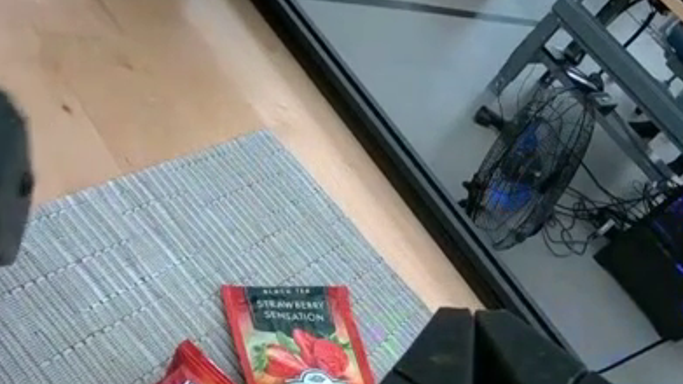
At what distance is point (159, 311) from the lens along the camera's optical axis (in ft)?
0.797

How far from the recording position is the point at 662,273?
75.95 inches

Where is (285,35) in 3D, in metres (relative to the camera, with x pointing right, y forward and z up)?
(-0.038, 0.420, 0.111)

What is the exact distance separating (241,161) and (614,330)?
73.99 inches

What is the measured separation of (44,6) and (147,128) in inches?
3.61

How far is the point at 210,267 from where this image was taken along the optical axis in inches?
10.59

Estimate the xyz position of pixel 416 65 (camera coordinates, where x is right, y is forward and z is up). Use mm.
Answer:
(321, 2380, 527)

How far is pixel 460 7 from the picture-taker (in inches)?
120.69

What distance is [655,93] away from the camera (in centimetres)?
221.6

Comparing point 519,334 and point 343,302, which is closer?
point 519,334

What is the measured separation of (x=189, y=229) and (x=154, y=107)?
0.081 metres

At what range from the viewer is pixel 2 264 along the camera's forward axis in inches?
5.10

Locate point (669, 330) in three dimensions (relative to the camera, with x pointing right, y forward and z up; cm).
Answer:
(122.6, 194.1, -51.8)

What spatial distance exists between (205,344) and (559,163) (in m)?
1.585

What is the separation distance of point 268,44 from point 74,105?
0.506 ft

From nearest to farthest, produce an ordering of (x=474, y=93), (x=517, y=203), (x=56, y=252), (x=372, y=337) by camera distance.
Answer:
(x=56, y=252)
(x=372, y=337)
(x=517, y=203)
(x=474, y=93)

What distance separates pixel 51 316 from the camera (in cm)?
22.2

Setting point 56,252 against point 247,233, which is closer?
point 56,252

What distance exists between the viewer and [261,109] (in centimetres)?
36.3

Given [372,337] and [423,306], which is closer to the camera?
[372,337]

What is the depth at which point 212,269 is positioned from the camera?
0.268m

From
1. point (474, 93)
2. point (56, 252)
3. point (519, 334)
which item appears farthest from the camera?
point (474, 93)

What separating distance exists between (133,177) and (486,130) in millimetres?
2171
